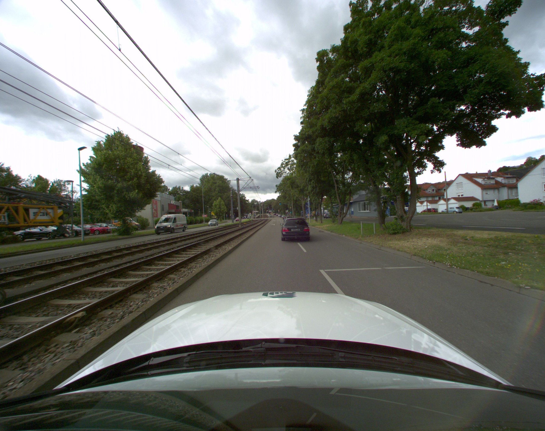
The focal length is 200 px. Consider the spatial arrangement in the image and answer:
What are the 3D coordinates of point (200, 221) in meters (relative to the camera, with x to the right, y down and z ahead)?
(-25.00, 2.31, 66.89)

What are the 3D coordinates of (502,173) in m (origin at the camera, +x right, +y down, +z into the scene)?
(60.76, -10.73, 54.74)

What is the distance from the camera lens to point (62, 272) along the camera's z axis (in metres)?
6.19

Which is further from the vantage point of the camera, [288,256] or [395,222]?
[395,222]

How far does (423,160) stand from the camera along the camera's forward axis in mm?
12846

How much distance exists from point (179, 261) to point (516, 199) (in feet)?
216

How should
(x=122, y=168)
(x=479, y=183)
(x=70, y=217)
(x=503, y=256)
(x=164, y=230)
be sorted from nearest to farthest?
(x=503, y=256)
(x=70, y=217)
(x=122, y=168)
(x=164, y=230)
(x=479, y=183)

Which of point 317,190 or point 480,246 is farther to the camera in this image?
point 317,190

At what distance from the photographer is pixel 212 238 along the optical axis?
14.1 meters

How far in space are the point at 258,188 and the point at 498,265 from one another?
28709mm

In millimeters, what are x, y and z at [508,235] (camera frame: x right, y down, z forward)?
(8090, 734, 7090)

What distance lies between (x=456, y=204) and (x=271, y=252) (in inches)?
2468

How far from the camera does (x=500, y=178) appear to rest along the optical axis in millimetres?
51921

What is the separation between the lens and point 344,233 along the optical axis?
14071mm

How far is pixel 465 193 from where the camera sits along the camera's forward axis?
54.5m

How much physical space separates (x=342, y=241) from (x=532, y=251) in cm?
722

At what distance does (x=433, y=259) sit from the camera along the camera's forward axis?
599 cm

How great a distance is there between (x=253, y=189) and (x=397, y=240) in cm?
2471

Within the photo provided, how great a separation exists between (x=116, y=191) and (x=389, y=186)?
81.6ft

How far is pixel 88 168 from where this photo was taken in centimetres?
2046

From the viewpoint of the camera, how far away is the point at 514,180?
168 ft

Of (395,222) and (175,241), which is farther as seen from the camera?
(175,241)

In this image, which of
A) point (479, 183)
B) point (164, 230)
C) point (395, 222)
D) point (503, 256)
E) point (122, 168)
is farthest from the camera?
point (479, 183)
